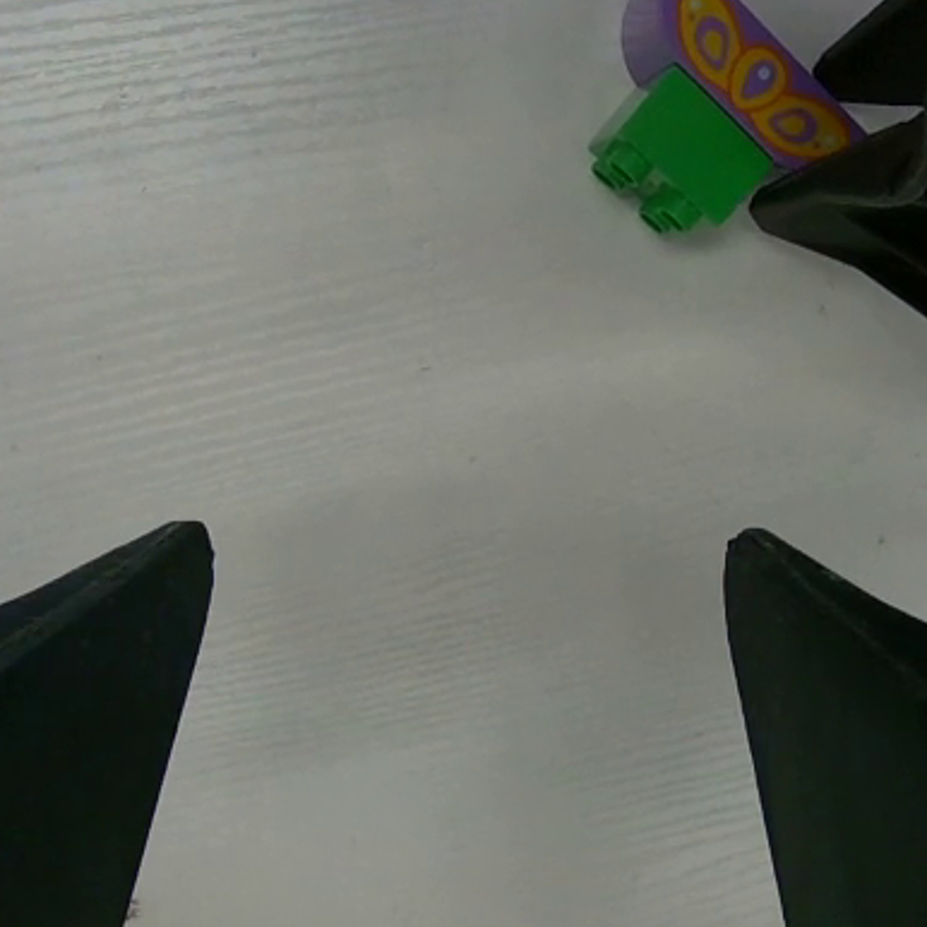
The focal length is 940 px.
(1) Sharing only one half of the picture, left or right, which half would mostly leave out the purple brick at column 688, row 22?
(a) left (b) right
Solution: (a)
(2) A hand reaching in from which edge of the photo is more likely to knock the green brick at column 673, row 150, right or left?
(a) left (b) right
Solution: (b)
